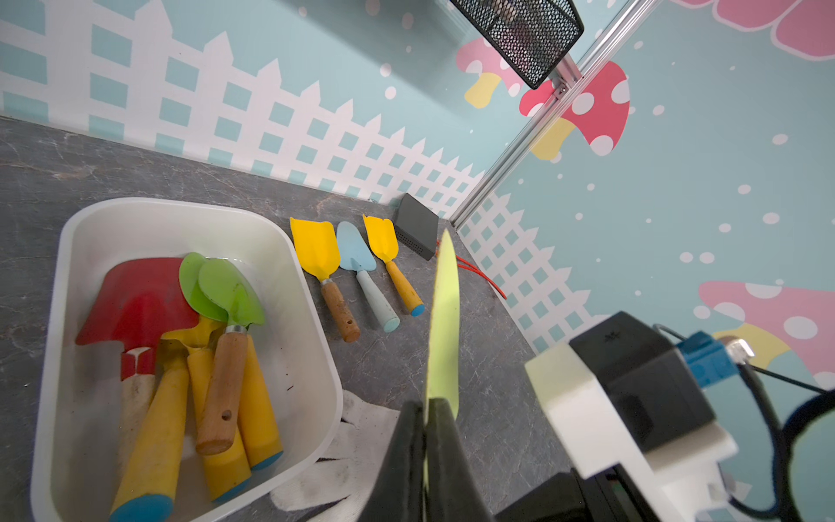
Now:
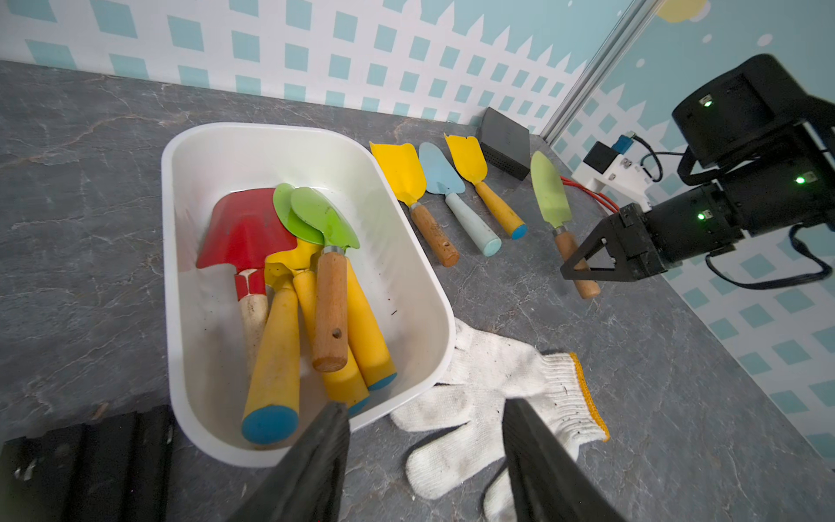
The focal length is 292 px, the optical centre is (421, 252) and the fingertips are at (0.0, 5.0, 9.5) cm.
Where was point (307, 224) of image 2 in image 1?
[212, 302]
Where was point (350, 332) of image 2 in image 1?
[241, 412]
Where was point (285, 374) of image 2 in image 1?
[166, 460]
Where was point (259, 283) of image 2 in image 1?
[149, 363]
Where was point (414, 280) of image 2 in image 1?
[311, 358]
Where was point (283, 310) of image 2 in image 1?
[171, 391]
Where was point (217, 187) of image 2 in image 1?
[114, 253]
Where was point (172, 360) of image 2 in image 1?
[38, 449]
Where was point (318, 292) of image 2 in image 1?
[213, 372]
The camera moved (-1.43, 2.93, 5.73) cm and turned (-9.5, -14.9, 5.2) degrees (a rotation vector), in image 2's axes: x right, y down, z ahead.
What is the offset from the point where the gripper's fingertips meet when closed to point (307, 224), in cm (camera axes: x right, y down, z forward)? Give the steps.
Match in image 1: (212, 302)
Lens distortion: small, but non-square pixels can throw off triangulation
Depth by eye ≈ 24.8 cm
Right of the camera = (x - centre x) × depth / focal length = (307 - 421) × 24.8 / 292 = -9.7 cm
Down from the camera = (y - centre y) × depth / focal length = (224 - 252) × 24.8 / 292 = -2.4 cm
From the fingertips = (right, down, depth) - fingertips = (-9.7, -2.4, 24.8) - (0.0, 5.0, 9.5) = (-9.7, -7.4, 15.3) cm
Between the fingers? no
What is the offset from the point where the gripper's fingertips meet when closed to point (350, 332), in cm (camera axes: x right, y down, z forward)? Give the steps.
Match in image 1: (241, 412)
Lens distortion: small, but non-square pixels can throw off triangulation
Depth by eye ≈ 22.1 cm
Right of the camera ≈ -5.4 cm
Down from the camera ≈ 5.6 cm
From the fingertips = (right, down, depth) - fingertips = (-5.4, 5.6, 22.1) - (0.0, 5.0, 9.5) = (-5.4, 0.6, 12.6) cm
Between the fingers? no
